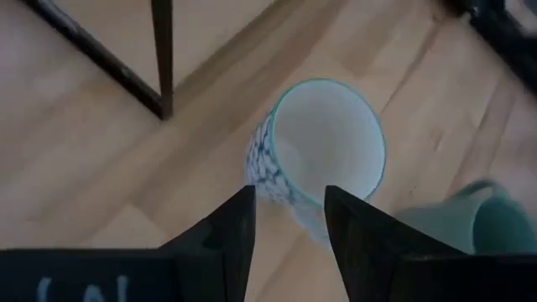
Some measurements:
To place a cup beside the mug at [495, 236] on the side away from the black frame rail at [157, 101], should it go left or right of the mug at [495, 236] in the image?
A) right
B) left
A) right
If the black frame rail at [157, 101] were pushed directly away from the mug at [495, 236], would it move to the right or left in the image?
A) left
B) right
A) left
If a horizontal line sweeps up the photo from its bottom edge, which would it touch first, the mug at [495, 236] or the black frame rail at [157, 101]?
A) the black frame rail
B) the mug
B) the mug
